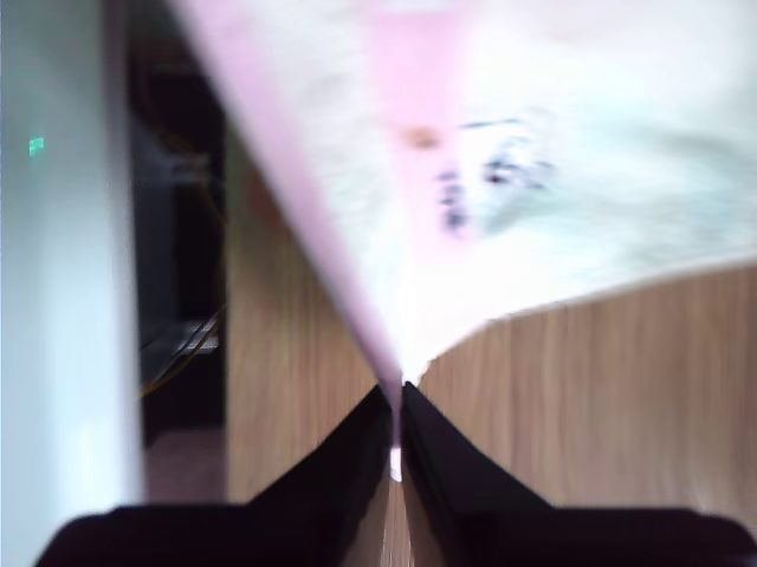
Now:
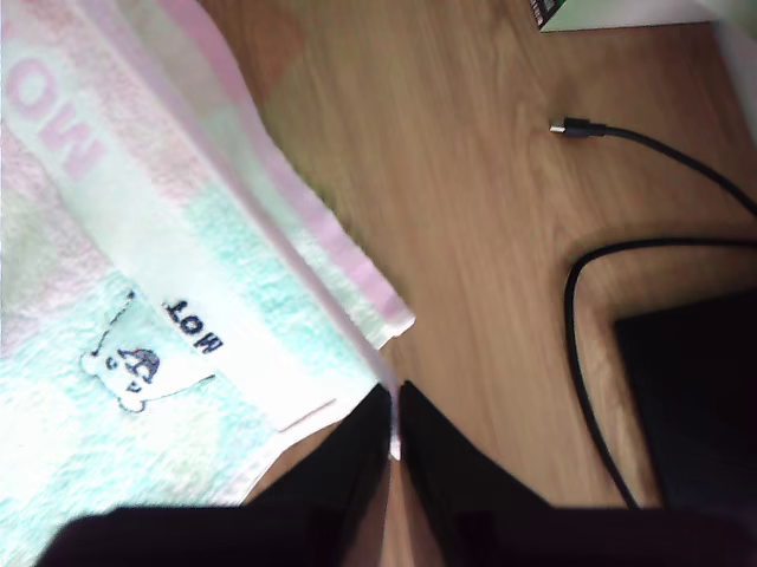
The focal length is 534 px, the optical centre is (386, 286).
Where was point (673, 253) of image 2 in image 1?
out of view
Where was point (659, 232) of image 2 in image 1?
out of view
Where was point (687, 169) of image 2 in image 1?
out of view
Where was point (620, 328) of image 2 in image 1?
out of view
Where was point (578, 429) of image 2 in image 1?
out of view
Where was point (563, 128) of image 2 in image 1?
out of view
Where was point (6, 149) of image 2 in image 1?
out of view
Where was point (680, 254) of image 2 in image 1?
out of view
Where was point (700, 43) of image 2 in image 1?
out of view
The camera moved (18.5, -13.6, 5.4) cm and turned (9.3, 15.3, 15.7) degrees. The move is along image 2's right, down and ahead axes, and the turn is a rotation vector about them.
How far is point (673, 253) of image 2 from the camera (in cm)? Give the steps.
Match in image 1: out of view, so can't triangulate
Depth by eye ≈ 29.4 cm
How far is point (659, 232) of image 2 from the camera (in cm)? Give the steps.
Match in image 1: out of view, so can't triangulate
Depth by eye ≈ 29.4 cm
